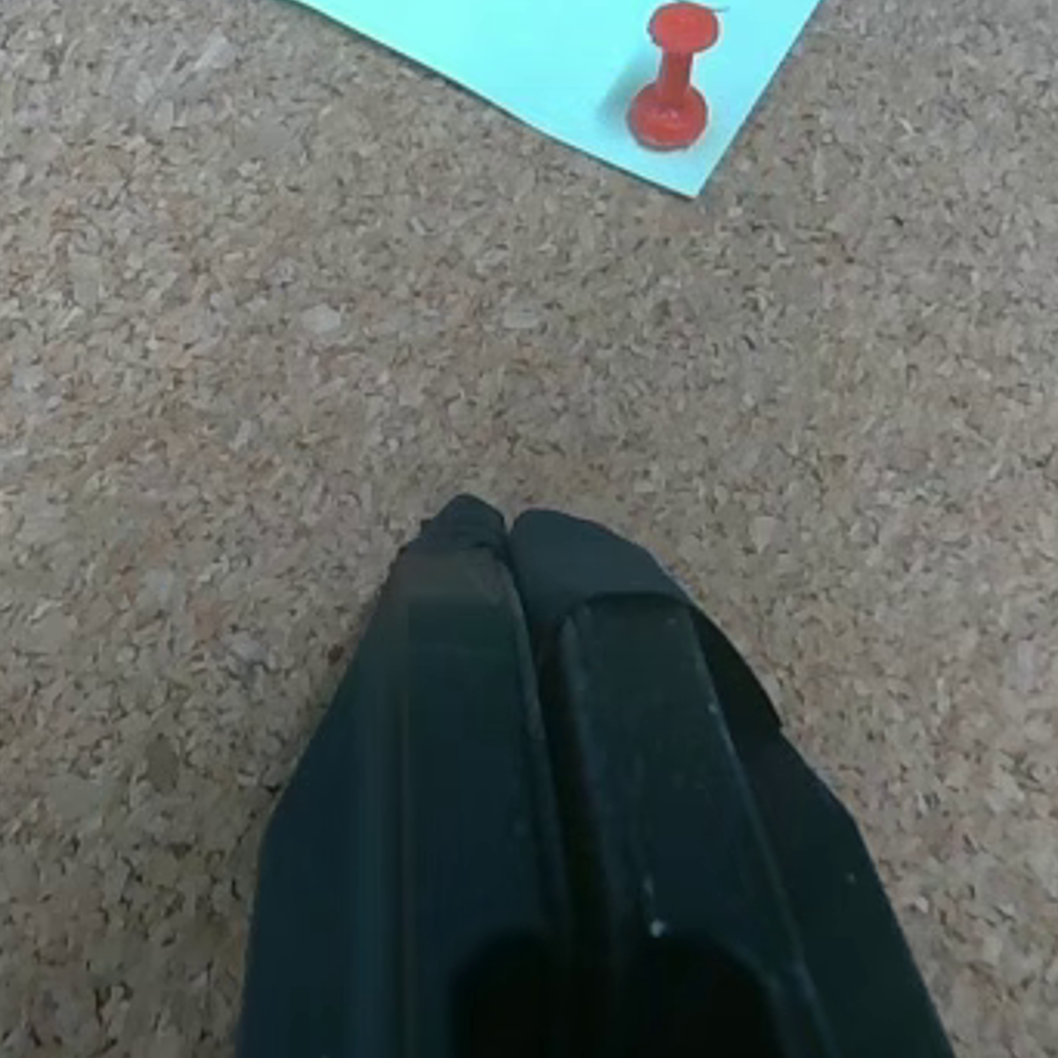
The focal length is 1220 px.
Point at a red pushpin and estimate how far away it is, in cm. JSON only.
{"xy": [666, 116], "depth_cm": 12.6}
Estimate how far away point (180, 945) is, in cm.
9.1
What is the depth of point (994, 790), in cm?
9.9
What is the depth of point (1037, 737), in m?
0.101
